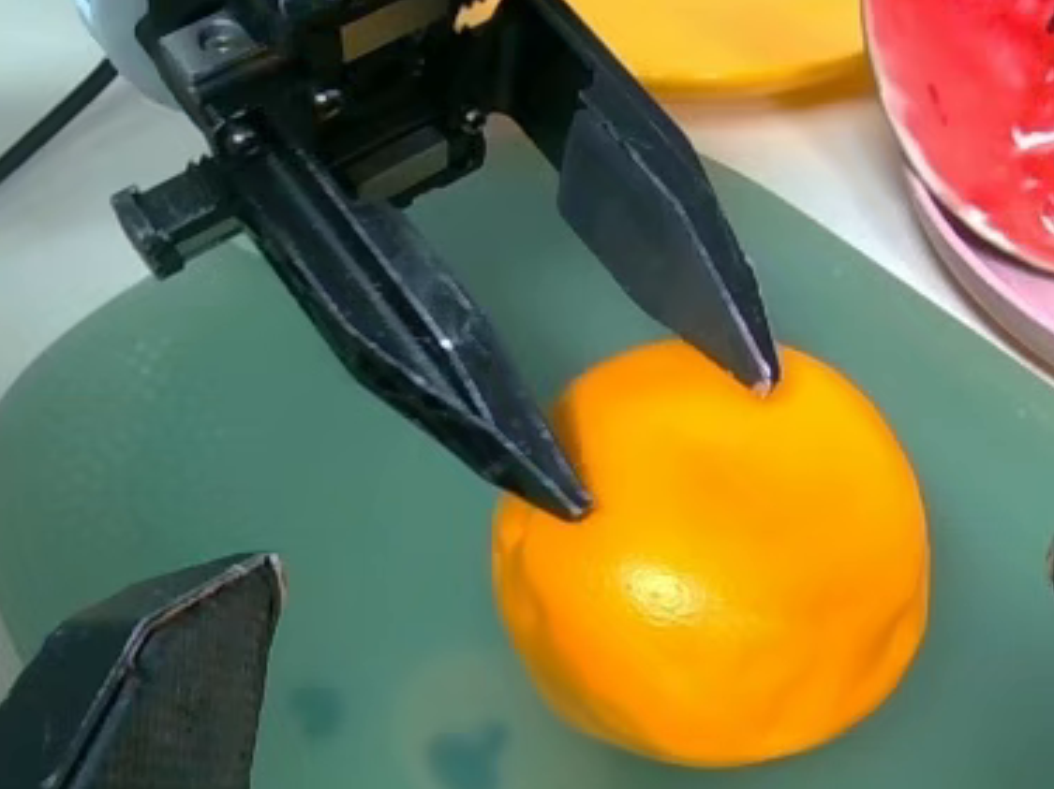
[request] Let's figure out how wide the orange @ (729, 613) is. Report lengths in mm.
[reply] I'd put it at 67 mm.
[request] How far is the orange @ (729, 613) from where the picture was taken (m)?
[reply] The depth is 0.156 m.
